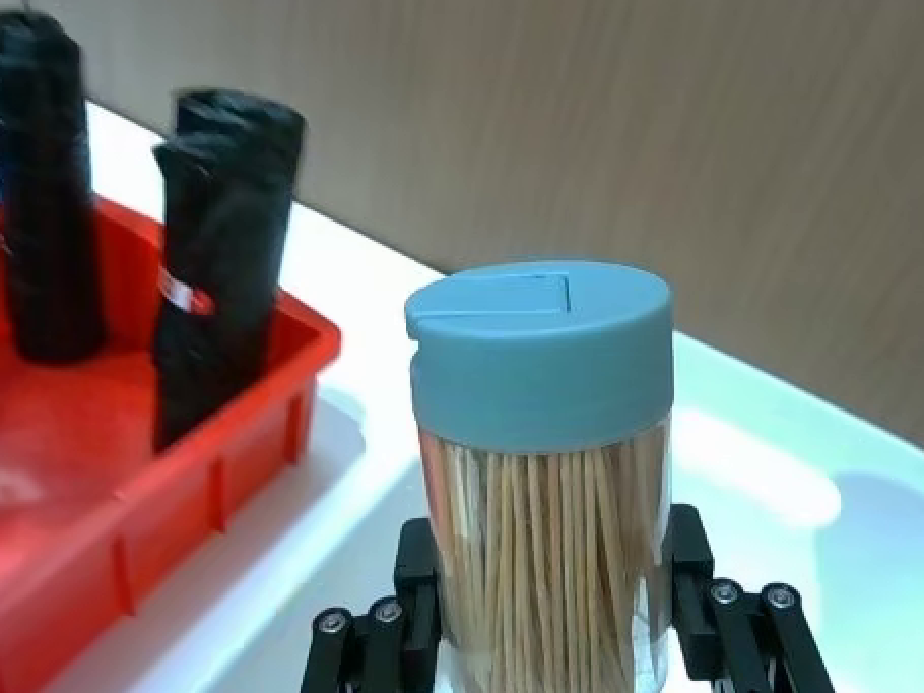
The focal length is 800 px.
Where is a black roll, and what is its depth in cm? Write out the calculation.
Location: (232, 157)
Edge pixels: (162, 264), (277, 283)
Size in pixels = sqrt((277 - 162)**2 + (283 - 264)**2) = 117 px
Real size ~ 4.3 cm
Distance = focal length * real size / size in pixels = 800 * 4.3 / 117 = 29.4 cm
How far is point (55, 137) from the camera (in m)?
0.32
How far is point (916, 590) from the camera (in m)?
0.32
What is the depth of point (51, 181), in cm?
33.2
